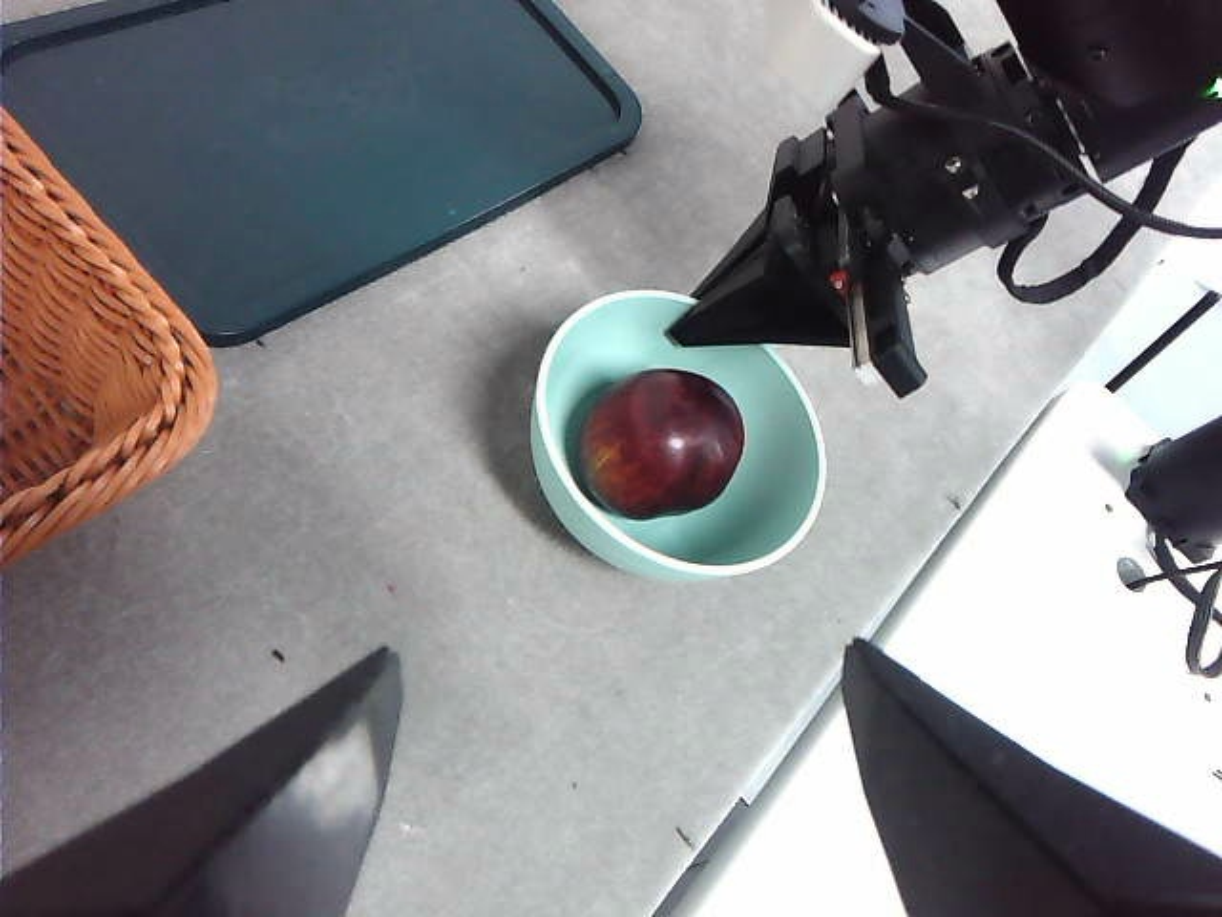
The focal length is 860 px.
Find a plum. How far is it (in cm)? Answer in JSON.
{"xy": [659, 442], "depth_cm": 32.0}
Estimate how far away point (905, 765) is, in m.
0.10
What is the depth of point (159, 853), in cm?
7.4
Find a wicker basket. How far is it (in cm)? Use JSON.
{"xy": [79, 362], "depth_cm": 28.5}
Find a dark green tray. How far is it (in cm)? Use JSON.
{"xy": [287, 134], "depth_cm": 37.7}
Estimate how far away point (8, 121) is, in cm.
27.1
